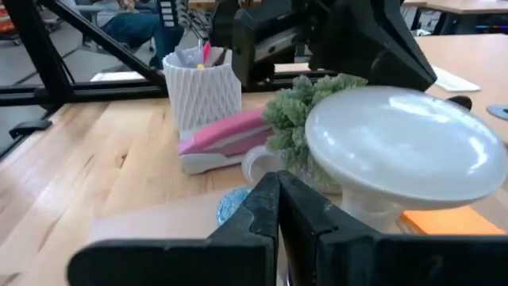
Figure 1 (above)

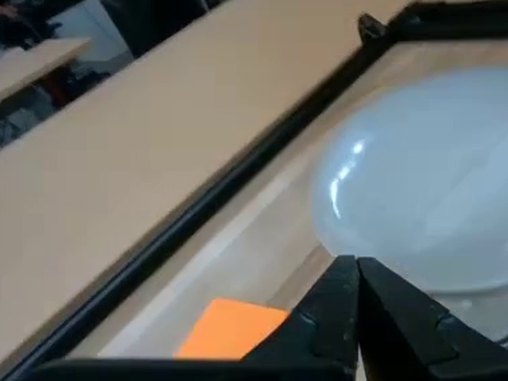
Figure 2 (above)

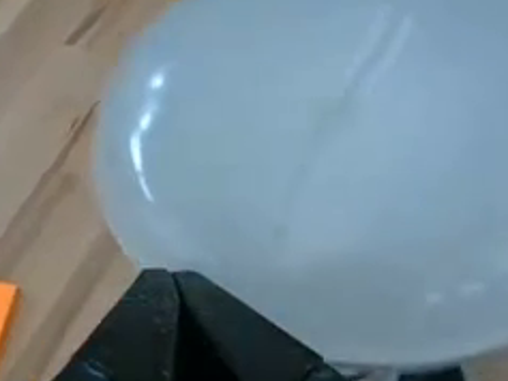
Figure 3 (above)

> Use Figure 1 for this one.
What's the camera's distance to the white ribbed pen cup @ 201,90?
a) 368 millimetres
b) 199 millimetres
a)
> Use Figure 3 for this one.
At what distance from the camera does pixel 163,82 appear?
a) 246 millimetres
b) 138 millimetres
b)
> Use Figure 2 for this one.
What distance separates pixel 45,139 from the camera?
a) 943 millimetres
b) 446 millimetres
a)
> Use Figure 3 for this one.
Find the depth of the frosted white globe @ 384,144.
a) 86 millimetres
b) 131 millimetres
b)
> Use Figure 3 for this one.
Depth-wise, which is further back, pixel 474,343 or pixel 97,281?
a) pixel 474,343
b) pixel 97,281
b)
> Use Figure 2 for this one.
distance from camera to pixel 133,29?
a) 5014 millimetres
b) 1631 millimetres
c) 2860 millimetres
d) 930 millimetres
b)
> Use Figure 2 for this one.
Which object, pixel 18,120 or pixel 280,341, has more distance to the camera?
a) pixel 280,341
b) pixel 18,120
b)
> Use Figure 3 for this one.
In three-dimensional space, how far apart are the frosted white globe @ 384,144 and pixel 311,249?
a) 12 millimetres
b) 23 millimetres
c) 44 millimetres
b)
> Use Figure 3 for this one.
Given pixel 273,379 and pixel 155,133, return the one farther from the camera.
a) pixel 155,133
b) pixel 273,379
a)
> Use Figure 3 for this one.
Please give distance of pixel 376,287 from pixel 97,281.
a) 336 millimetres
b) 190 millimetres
b)
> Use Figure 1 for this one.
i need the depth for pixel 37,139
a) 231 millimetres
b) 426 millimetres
b)
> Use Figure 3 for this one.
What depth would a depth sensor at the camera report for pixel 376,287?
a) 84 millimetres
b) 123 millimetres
b)
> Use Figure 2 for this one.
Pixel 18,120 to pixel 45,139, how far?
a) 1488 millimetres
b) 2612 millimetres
a)
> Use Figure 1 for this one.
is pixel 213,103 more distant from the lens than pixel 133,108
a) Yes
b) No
b)
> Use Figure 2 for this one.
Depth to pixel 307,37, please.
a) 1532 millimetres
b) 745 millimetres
b)
